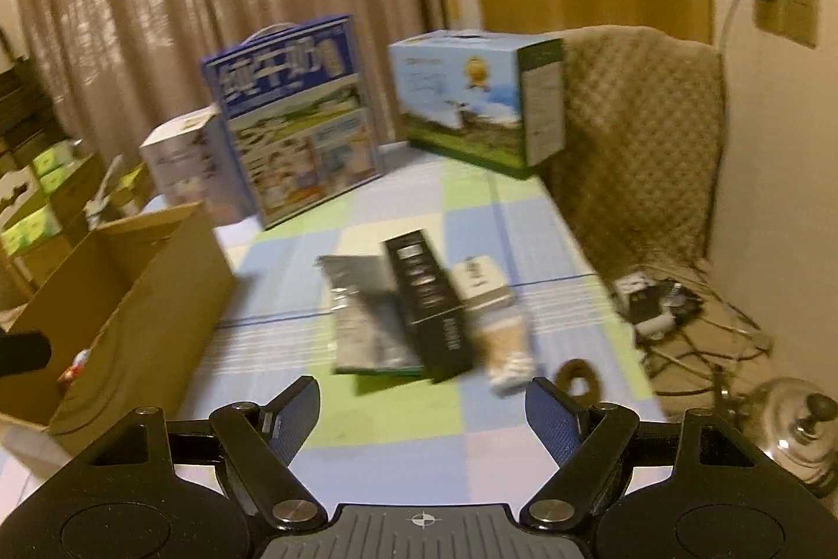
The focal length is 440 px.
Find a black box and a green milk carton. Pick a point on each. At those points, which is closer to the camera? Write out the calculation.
Black box: pixel (431, 307), depth ≈ 35.0 cm
Green milk carton: pixel (480, 98), depth ≈ 60.7 cm
Comparison: 35.0 < 60.7
Answer: black box
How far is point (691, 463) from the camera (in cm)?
6.2
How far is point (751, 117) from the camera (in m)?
0.63
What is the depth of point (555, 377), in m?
0.35
